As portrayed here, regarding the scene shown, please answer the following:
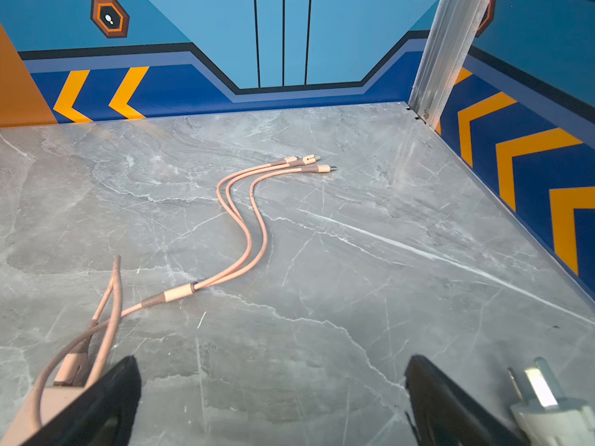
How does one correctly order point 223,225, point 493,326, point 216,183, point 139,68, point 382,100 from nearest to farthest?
1. point 493,326
2. point 223,225
3. point 216,183
4. point 139,68
5. point 382,100

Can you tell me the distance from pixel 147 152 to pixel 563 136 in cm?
45.1

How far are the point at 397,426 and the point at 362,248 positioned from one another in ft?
0.387

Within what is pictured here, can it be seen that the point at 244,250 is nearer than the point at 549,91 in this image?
Yes

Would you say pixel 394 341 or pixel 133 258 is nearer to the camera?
pixel 394 341

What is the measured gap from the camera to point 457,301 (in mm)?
213

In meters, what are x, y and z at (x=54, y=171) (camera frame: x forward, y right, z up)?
(0.286, -0.282, 0.056)

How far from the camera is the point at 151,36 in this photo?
343 millimetres

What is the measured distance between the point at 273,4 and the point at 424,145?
260mm

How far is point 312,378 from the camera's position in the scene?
0.171 metres

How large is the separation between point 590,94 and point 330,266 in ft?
0.918

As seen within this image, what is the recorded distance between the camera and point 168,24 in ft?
1.112

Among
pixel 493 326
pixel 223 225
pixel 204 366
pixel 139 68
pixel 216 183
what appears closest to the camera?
pixel 204 366

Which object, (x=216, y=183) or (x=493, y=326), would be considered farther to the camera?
(x=216, y=183)

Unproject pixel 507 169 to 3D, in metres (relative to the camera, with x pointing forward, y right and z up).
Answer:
(0.353, 0.254, 0.061)

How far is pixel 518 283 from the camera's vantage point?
0.741ft

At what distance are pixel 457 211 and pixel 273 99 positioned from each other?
12.00 inches

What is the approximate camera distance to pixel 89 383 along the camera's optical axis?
156 mm

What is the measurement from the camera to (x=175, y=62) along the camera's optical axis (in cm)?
36.9

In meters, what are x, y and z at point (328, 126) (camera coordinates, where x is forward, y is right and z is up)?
(0.374, 0.040, 0.125)

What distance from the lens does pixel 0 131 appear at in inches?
13.25

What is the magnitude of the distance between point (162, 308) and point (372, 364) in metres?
0.150

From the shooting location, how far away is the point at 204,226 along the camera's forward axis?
24.6cm
